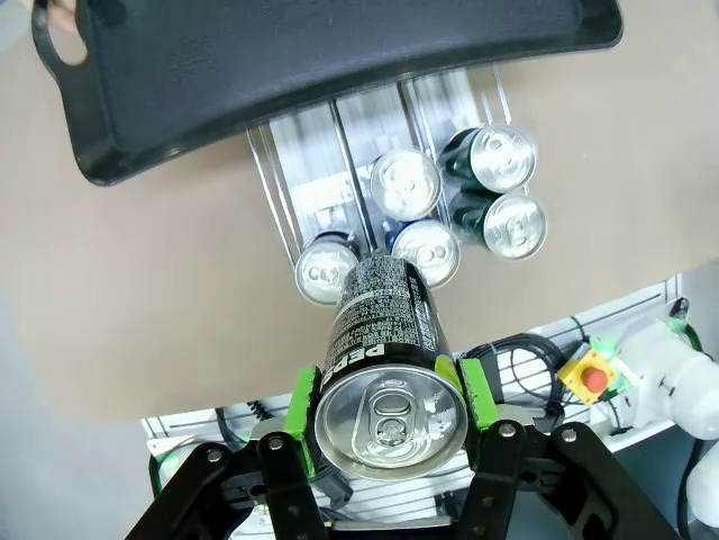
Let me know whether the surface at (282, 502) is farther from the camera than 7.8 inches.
No
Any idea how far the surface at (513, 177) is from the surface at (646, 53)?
13.7 inches
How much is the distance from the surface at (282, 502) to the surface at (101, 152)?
10.9 inches
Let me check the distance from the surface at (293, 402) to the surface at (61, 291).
20.1 inches
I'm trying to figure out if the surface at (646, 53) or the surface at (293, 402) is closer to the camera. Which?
The surface at (293, 402)
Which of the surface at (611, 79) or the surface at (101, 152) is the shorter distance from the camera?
The surface at (101, 152)
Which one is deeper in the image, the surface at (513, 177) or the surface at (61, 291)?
The surface at (61, 291)
